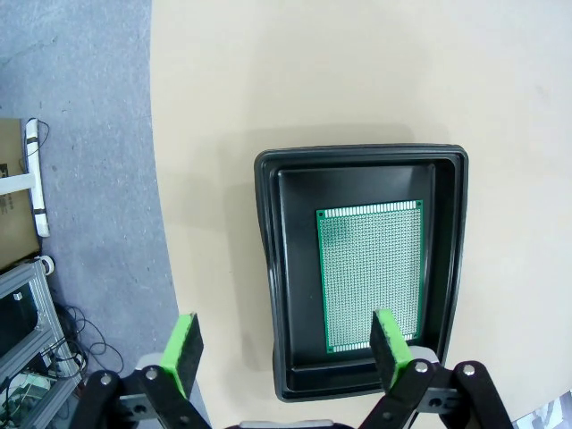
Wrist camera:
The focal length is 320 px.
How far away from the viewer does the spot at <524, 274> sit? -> about 10 in
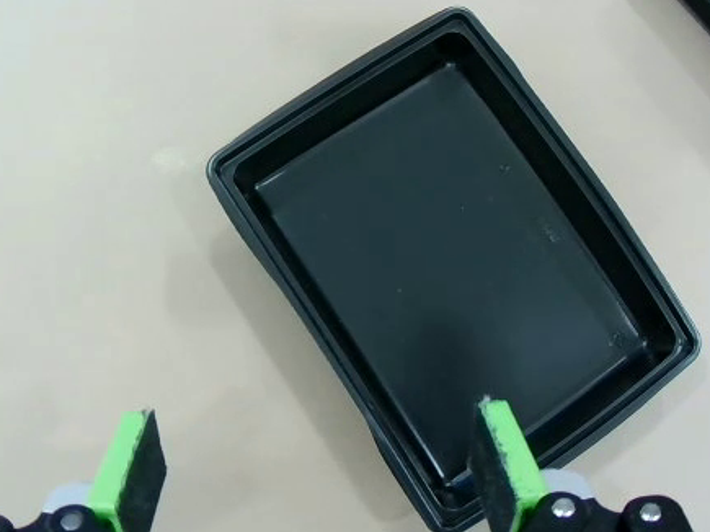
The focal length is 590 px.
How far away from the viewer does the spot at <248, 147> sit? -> about 10 in
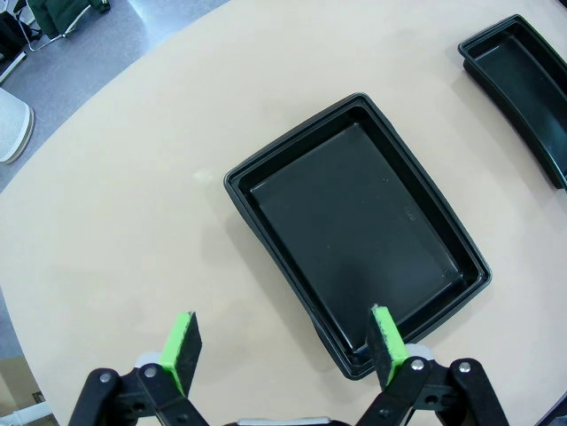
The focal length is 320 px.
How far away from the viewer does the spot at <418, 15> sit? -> about 11 in
